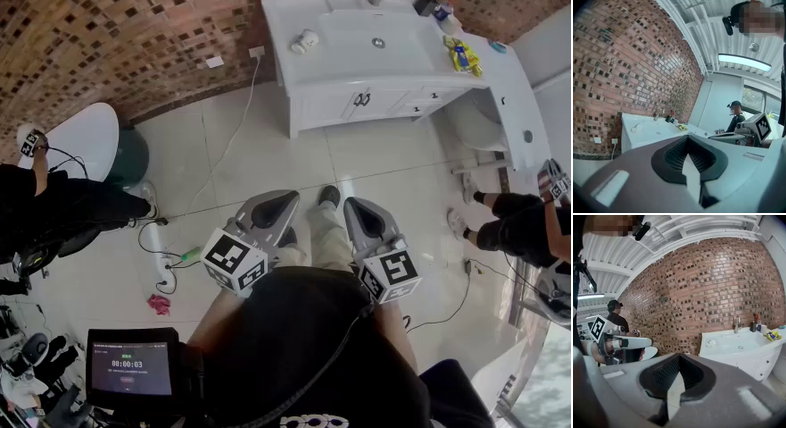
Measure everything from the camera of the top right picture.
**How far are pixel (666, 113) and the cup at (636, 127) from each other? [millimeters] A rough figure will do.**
approx. 756 mm

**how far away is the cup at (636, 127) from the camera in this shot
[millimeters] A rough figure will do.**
approx. 522 mm

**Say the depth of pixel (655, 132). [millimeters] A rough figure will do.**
approx. 737 mm

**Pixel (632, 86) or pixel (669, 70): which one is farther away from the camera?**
pixel (669, 70)

